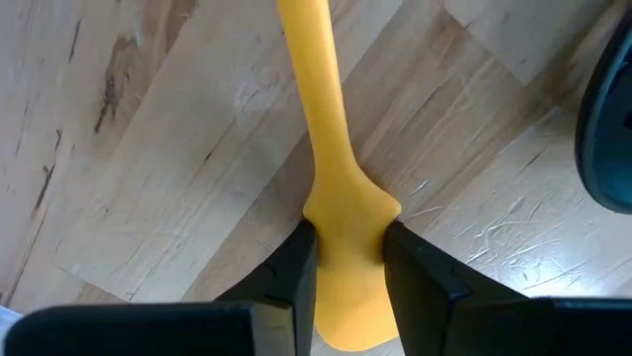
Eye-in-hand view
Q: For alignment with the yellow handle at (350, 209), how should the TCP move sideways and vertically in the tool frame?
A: 0.3 centimeters to the left and 2.0 centimeters up should do it.
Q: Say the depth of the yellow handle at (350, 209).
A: It's 8.1 centimeters away.
